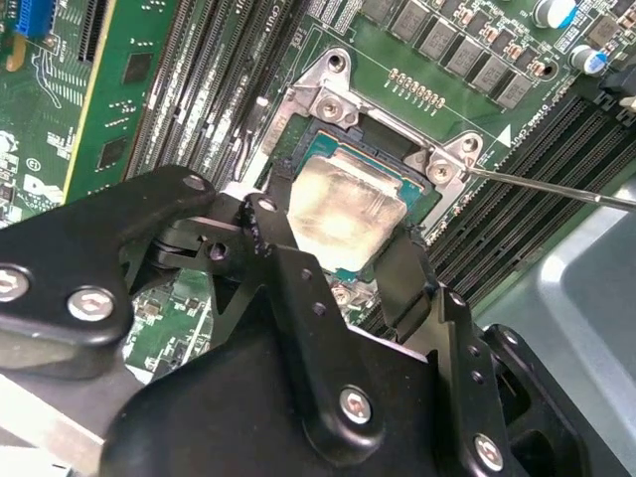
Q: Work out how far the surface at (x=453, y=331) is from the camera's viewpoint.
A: Depth: 98 millimetres.
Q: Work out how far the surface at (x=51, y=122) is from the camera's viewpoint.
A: Depth: 140 millimetres.
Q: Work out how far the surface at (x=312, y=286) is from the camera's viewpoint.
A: Depth: 84 millimetres.
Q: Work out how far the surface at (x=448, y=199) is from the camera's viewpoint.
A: Depth: 152 millimetres.
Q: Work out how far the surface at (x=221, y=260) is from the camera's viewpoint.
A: Depth: 104 millimetres.
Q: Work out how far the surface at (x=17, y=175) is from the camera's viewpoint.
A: Depth: 151 millimetres.
